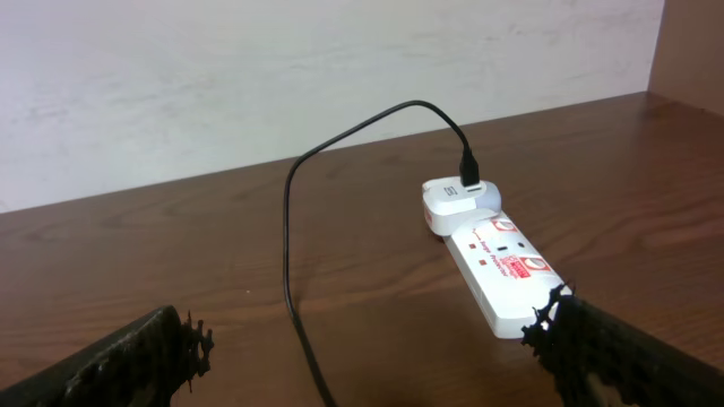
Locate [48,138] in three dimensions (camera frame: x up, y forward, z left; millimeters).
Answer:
(97, 558, 477)

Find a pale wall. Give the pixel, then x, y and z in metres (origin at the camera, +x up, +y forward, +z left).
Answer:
[283,78], at (0.184, 0.549, 0.112)

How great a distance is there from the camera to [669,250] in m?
0.318

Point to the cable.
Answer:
[286,226]

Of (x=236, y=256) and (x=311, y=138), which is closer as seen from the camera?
(x=236, y=256)

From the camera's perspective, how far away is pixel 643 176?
0.414 metres

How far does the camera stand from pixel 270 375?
27.2cm

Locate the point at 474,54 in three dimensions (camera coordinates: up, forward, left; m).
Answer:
(0.224, 0.557, -0.177)

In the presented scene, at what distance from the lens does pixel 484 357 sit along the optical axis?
259mm

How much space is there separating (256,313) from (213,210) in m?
0.220

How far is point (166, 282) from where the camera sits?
386 mm

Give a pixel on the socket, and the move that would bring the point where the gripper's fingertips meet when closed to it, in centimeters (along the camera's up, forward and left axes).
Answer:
(505,266), offset (-1.7, 20.1, -11.9)

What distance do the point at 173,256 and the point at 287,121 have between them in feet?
0.879

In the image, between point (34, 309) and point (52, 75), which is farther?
point (52, 75)

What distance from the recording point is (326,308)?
1.050 feet

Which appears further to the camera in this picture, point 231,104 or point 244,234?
point 231,104

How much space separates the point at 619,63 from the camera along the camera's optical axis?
0.586 meters

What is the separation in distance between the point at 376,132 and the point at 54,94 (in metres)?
0.479

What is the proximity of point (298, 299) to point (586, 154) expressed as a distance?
0.409 meters

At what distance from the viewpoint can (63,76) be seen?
51.7 centimetres
